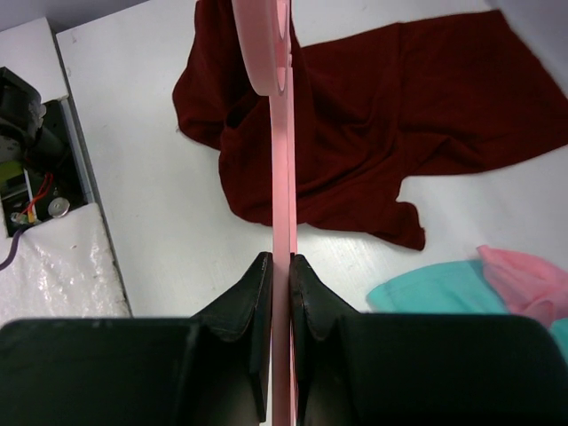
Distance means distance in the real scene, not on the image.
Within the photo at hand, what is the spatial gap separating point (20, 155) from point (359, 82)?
478 mm

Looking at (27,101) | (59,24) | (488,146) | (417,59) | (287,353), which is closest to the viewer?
(287,353)

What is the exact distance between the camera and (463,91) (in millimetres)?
524

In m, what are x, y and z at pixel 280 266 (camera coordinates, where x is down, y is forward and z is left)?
(0.020, 0.127, 0.000)

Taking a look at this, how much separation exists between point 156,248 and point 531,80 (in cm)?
60.8

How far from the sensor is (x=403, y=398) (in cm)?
2.9

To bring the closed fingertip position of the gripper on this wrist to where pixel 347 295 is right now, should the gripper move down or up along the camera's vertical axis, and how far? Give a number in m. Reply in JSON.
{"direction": "down", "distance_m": 0.085}

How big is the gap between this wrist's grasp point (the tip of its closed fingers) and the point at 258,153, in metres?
0.32

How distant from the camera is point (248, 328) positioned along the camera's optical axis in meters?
0.08

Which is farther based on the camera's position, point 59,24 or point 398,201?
point 59,24

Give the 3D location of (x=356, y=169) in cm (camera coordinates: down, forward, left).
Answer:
(-5.7, 46.7, -10.1)

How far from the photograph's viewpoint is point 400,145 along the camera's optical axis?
483 millimetres

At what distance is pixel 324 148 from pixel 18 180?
1.476ft

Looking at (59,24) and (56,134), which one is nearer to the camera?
(56,134)

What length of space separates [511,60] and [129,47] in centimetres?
62.4

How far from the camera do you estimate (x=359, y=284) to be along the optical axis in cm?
44.1

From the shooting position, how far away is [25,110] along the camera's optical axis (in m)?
0.41

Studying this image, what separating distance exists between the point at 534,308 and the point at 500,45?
41.3 centimetres

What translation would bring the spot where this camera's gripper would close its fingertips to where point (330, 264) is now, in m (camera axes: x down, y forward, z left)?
(0.048, 0.302, -0.064)

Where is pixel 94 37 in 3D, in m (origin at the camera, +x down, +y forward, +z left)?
(-0.302, 0.601, 0.324)

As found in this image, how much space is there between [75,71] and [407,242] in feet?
1.93

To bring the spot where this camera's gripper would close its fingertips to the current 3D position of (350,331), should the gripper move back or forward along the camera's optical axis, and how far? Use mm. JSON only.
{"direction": "back", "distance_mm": 111}

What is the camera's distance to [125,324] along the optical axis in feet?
0.11

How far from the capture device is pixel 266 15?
9.2 cm

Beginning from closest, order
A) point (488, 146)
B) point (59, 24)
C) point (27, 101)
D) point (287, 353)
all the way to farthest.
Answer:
point (287, 353) < point (27, 101) < point (488, 146) < point (59, 24)

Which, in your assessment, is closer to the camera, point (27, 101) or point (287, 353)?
point (287, 353)

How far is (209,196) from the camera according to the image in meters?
0.49
